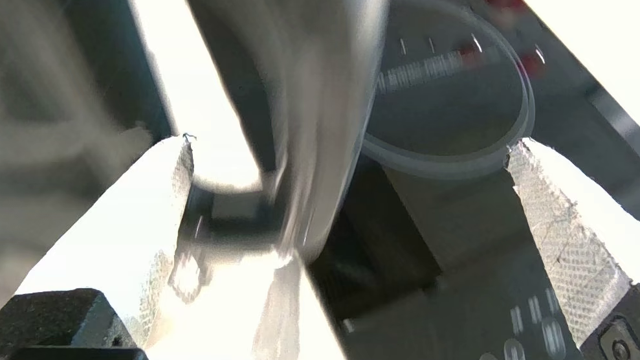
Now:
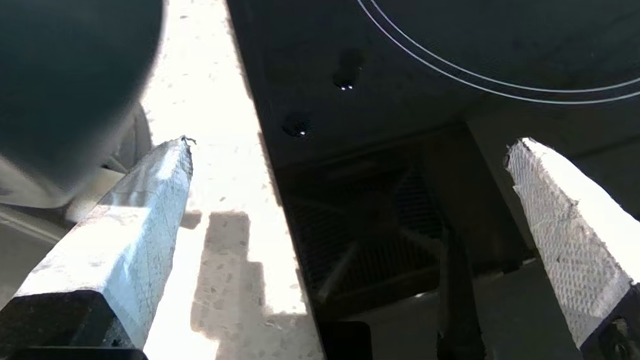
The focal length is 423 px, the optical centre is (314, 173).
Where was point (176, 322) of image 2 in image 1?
[255, 331]
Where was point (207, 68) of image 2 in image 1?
[246, 165]
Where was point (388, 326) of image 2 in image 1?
[381, 319]
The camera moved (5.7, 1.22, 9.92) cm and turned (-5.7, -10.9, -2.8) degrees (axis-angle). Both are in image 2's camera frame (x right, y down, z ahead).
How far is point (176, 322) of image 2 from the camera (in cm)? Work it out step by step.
In image 1: (255, 331)
Lens distortion: small
With the camera's turn undone = (255, 331) rotated by (5.7, 10.9, 2.8) degrees = (330, 282)
Shift in x = 330 - 176 = 154 px
Pixels from centre = 330 - 314 = 16 px
Depth = (focal length * move right - pixels from centre * move ahead) / shift = (423 * 5.7 - 16 * 9.92) / 154 = (2411.1 - 158.72) / 154 = 2252.38 / 154 = 14.6 cm
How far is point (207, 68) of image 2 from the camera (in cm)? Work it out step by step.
In image 1: (246, 165)
Lens distortion: small
With the camera's turn undone = (246, 165) rotated by (5.7, 10.9, 2.8) degrees = (328, 122)
Shift in x = 328 - 207 = 121 px
Pixels from centre = 328 - 314 = 14 px
Depth = (focal length * move right - pixels from centre * move ahead) / shift = (423 * 5.7 - 14 * 9.92) / 121 = (2411.1 - 138.88) / 121 = 2272.22 / 121 = 18.8 cm
